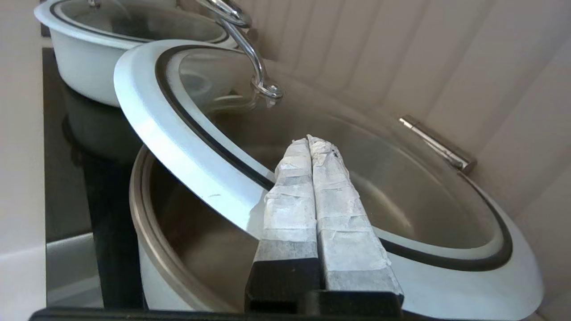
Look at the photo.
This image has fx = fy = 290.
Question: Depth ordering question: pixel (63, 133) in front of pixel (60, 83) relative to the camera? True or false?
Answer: true

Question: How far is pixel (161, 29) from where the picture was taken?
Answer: approximately 65.7 cm

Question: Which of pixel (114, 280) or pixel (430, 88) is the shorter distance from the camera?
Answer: pixel (114, 280)

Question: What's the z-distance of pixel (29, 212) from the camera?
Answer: approximately 29.3 cm

